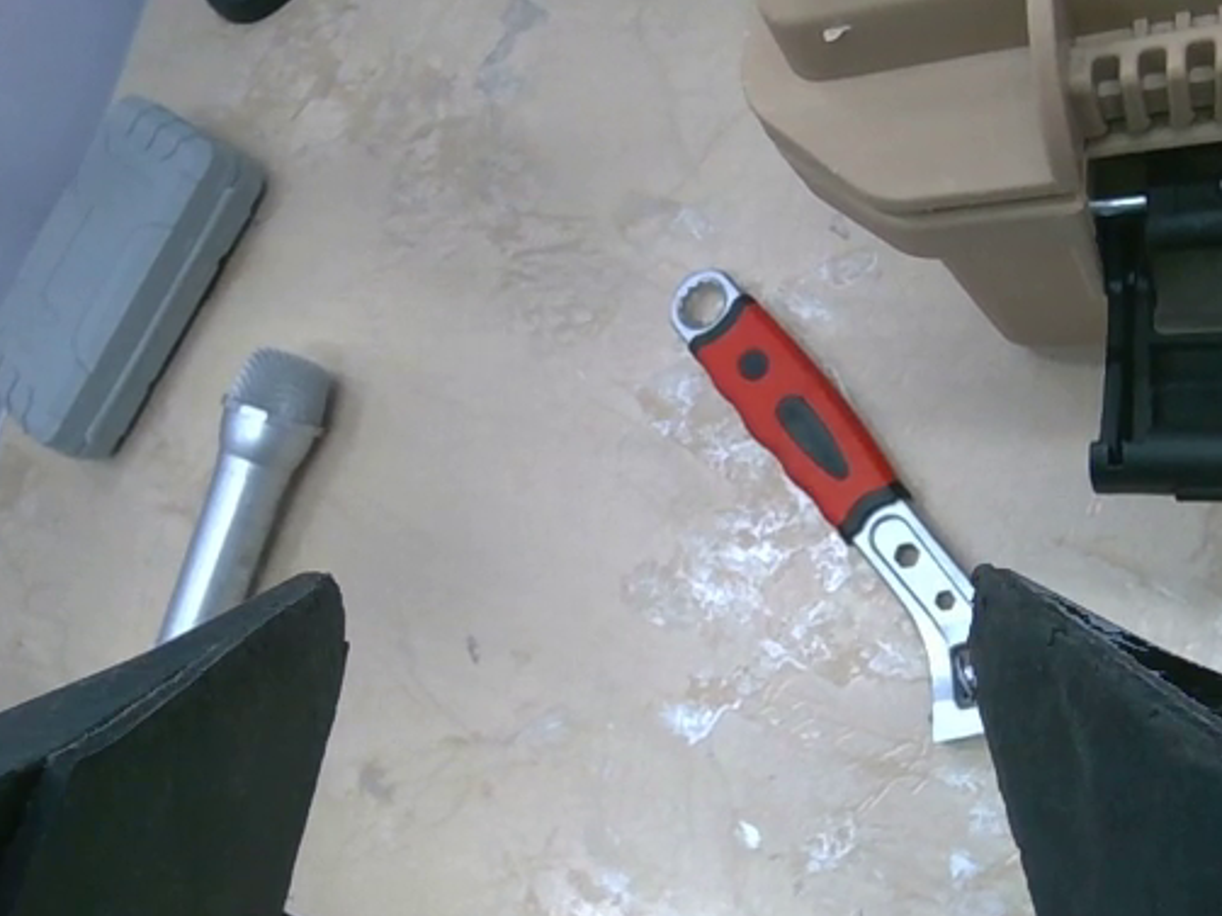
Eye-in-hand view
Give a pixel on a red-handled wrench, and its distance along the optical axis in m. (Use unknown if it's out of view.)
(827, 455), 0.390 metres
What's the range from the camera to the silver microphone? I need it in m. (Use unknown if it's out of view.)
0.516
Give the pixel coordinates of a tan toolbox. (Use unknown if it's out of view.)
(1164, 40)
